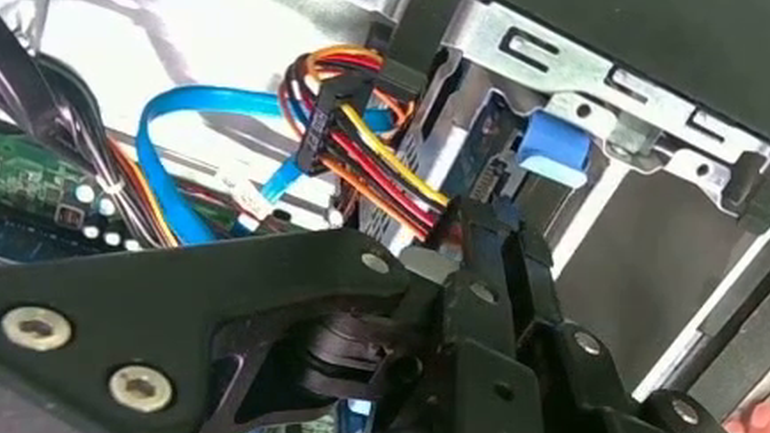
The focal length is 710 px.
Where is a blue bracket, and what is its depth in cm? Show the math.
Pixel: (554, 153)
Opposite edges: (546, 176), (567, 121)
Size in the image = √((567 − 546)² + (176 − 121)²) = 59 px
True size ≈ 1.4 cm
Depth = focal length × true size / size in the image = 710 × 1.4 / 59 = 16.8 cm
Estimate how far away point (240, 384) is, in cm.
9.6
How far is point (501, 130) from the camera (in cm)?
17.2
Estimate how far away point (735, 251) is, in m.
0.184
